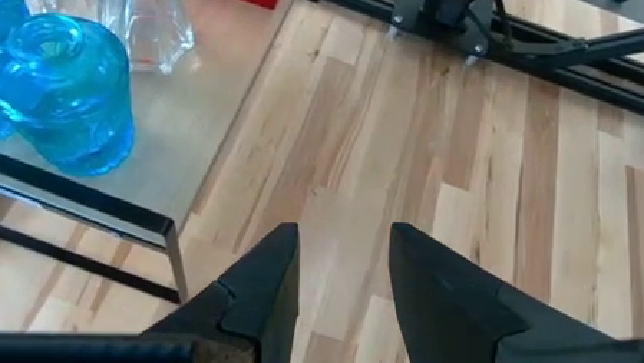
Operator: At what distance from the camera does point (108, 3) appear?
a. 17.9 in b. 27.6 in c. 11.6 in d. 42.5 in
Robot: c.
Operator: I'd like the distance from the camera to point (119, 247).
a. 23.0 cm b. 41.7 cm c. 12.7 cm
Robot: b.
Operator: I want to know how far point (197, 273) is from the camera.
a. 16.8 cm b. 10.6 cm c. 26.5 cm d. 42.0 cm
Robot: d.
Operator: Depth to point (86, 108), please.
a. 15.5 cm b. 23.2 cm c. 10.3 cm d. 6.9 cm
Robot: b.
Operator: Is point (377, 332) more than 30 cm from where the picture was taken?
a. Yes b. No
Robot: a.
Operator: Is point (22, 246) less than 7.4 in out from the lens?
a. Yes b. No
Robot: b.
